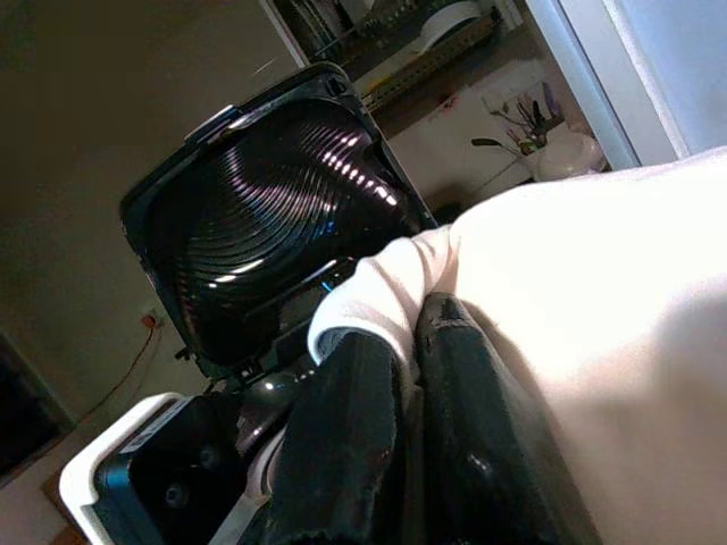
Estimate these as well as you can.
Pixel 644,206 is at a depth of 91 mm.
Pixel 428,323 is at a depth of 84 mm.
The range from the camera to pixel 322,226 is 732 mm.
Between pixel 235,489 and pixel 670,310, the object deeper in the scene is pixel 235,489.
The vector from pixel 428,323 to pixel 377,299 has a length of 10 mm.
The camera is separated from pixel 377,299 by 85 mm.
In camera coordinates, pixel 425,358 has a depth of 77 mm.
